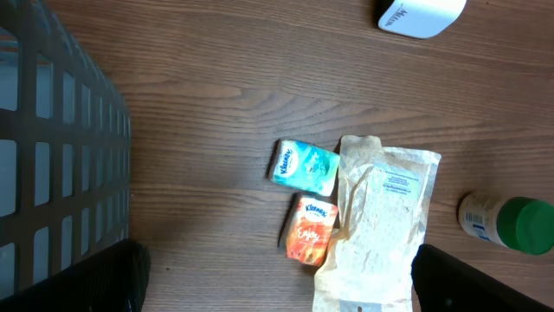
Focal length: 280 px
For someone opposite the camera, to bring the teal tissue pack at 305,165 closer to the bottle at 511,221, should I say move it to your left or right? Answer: left
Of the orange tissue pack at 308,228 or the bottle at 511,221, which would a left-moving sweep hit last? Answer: the orange tissue pack
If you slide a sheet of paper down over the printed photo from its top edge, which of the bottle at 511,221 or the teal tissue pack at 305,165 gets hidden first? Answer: the teal tissue pack
